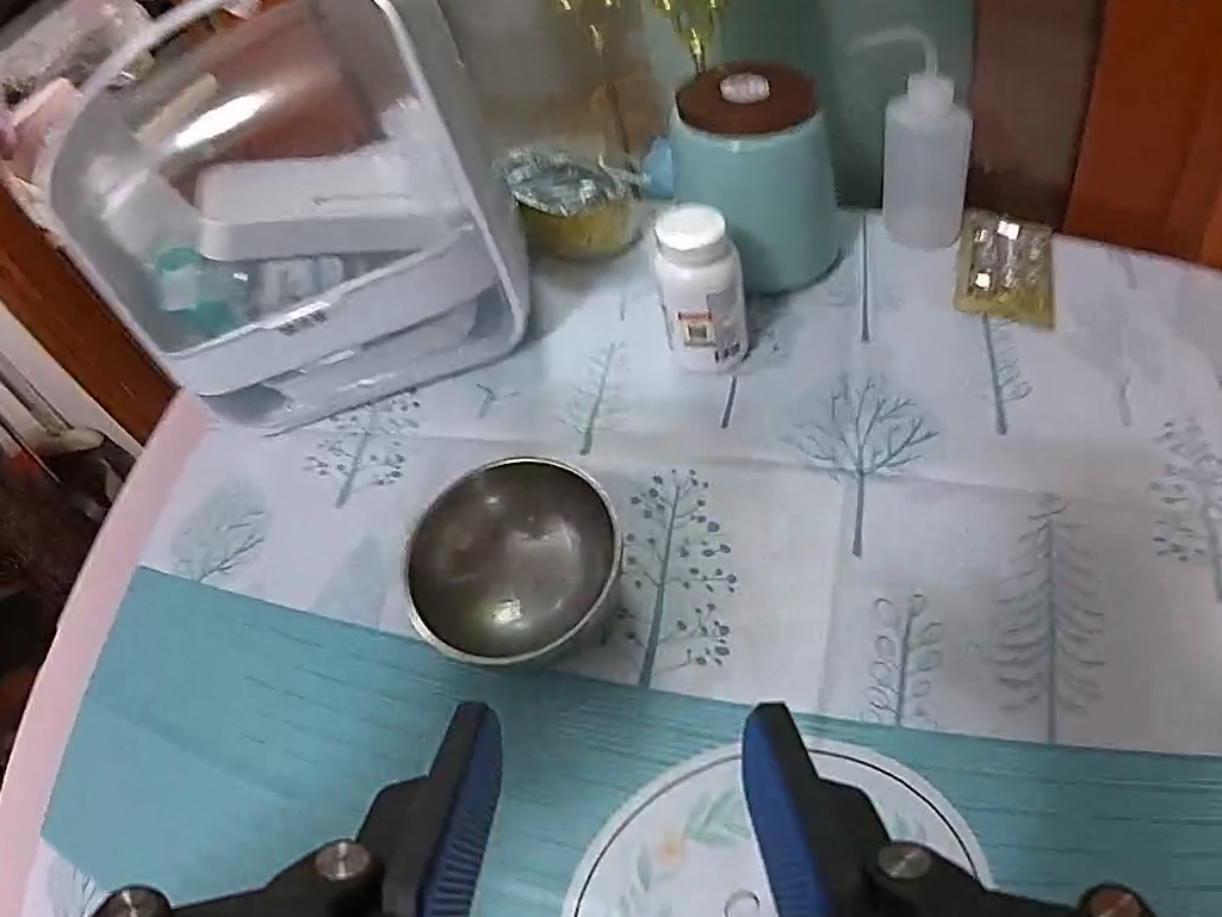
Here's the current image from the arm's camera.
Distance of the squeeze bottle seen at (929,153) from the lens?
The squeeze bottle seen at (929,153) sits 404mm from the camera.

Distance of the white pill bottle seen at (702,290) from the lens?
The white pill bottle seen at (702,290) sits 384mm from the camera.

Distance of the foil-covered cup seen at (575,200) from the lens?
The foil-covered cup seen at (575,200) sits 489mm from the camera.

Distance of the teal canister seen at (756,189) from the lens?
The teal canister seen at (756,189) sits 391mm from the camera.

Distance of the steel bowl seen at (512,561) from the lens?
The steel bowl seen at (512,561) sits 371mm from the camera.

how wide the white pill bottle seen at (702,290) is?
The width across the white pill bottle seen at (702,290) works out to 48mm.

